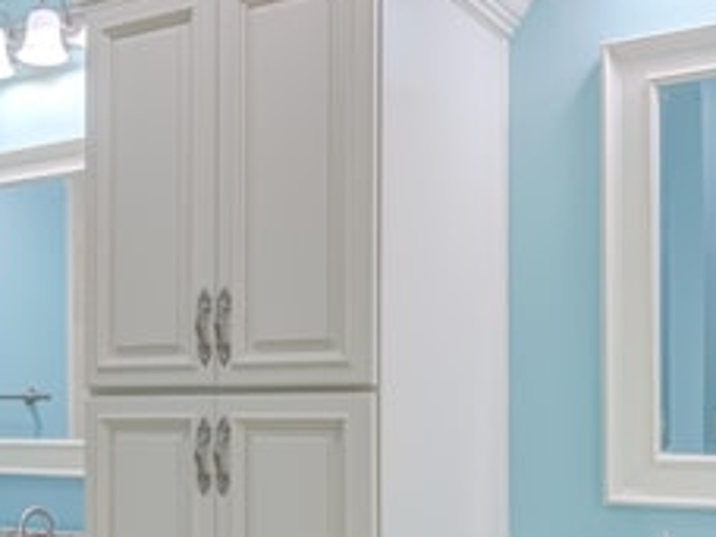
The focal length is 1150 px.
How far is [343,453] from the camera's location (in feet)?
6.29

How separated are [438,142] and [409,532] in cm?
71

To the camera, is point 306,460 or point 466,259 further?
point 466,259

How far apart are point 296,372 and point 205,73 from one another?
0.57m

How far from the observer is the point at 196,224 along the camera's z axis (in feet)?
6.84

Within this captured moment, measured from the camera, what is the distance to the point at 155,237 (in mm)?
2124

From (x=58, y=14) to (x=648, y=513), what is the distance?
6.13 ft

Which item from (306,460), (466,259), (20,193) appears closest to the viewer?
(306,460)

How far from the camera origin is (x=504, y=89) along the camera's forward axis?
2.53 m

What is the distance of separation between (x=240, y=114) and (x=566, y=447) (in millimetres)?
953

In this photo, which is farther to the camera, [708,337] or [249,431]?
[708,337]

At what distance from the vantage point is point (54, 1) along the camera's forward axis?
9.98ft

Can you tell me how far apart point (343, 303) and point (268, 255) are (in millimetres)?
167

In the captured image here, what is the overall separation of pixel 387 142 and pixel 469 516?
76 cm

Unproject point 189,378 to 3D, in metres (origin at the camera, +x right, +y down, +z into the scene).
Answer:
(-0.30, 0.20, 2.05)

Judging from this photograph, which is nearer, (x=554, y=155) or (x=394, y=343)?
(x=394, y=343)

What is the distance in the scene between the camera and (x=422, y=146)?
2.13m

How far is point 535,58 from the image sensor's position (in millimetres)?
2526

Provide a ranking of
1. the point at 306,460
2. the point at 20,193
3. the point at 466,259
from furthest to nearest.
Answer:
the point at 20,193 > the point at 466,259 > the point at 306,460

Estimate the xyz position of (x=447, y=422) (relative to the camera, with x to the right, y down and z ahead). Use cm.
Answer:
(16, 29, 217)

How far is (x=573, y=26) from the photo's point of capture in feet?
8.20

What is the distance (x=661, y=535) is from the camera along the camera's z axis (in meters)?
2.32

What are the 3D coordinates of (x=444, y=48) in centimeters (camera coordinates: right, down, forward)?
(14, -40, 224)
